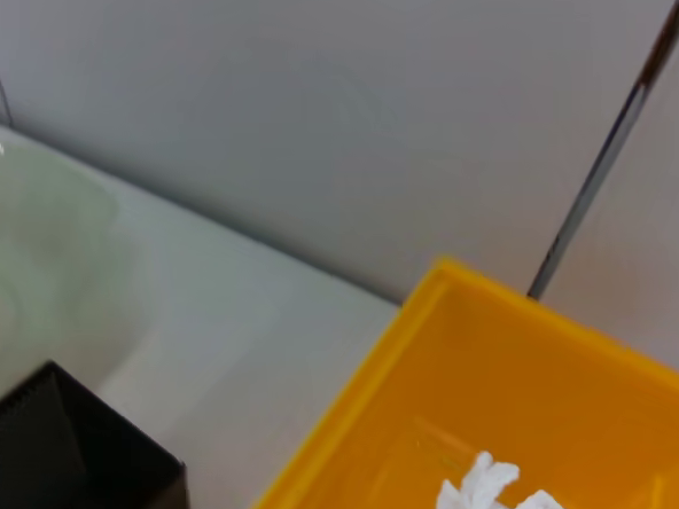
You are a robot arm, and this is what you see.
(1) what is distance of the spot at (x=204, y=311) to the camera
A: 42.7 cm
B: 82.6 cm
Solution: A
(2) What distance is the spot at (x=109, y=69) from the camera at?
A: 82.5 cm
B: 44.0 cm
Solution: B
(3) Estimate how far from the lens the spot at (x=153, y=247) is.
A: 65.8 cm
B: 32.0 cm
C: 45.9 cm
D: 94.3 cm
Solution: C
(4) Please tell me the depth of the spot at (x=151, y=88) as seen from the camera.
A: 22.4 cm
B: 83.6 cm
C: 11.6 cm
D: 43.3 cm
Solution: D
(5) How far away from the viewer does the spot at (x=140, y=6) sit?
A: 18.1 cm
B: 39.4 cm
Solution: B
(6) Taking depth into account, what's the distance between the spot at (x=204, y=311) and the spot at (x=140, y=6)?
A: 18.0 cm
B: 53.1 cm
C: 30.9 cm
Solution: A
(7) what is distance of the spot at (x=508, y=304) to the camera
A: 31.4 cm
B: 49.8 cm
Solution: A
